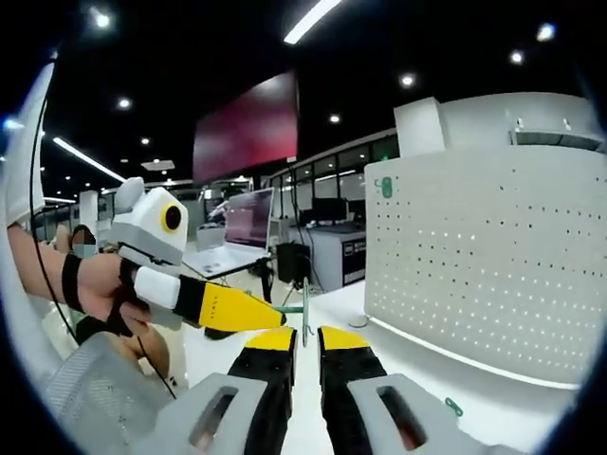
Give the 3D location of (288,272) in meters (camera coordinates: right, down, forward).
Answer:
(-0.242, 0.527, 2.717)

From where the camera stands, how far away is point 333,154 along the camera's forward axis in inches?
181.07

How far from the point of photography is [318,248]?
2614mm

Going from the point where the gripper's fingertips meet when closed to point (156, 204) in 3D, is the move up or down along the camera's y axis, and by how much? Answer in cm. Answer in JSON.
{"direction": "up", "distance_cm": 8.1}

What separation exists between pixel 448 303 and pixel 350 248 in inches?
82.37

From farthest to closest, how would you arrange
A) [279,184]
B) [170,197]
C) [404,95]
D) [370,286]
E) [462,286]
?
[279,184], [404,95], [370,286], [462,286], [170,197]

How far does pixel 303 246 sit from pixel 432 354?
2402 millimetres

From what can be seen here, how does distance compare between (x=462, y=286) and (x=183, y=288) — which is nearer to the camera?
(x=183, y=288)

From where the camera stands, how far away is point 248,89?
0.61 m

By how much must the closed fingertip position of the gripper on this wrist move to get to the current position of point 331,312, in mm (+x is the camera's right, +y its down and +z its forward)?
(56, 155, 381)

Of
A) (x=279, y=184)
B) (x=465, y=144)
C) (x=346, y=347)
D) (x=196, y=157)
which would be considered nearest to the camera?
(x=346, y=347)

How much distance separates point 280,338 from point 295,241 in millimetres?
2943

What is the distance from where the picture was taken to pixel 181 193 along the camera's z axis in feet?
16.90

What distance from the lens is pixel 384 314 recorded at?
0.41 metres

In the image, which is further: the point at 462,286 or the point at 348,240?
the point at 348,240

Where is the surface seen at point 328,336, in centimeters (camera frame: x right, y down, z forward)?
(1.2, 5.3, 9.5)

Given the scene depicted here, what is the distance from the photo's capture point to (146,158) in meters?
3.77

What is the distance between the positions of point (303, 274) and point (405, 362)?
2.41 m

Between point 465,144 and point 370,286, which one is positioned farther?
point 465,144

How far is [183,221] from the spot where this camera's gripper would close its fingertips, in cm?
15.6

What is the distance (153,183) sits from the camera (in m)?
4.70

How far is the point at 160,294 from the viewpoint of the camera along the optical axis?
9.4cm

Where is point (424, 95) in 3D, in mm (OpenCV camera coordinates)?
(1799, -2122, 2105)

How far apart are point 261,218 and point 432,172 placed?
592mm

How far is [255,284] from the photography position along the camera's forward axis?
2.68m

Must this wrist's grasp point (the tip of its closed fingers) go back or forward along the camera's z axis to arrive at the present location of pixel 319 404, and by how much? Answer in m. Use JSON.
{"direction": "forward", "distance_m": 0.087}

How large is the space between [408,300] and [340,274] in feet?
6.60
